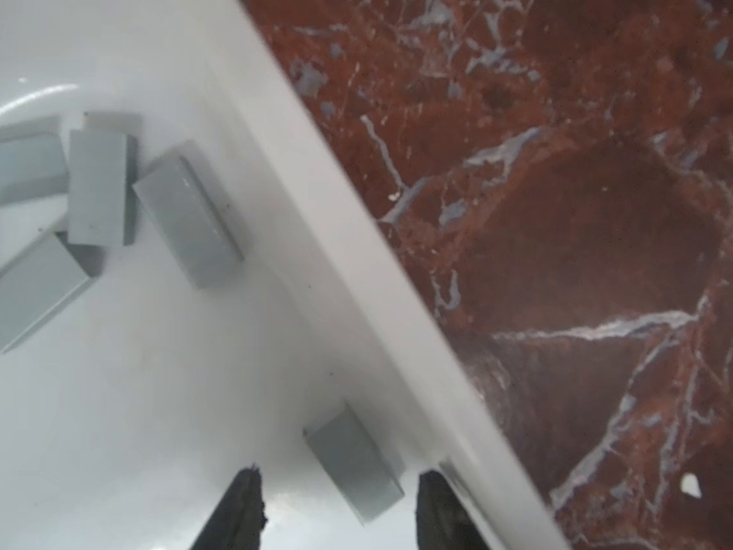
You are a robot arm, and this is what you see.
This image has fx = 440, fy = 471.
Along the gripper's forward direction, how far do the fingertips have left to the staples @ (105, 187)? 0.032 m
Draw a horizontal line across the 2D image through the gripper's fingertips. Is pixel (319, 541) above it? no
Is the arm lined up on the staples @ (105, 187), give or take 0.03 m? no
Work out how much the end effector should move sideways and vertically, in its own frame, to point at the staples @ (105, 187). left: 0.050 m / up: 0.053 m
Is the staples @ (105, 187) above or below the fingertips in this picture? above
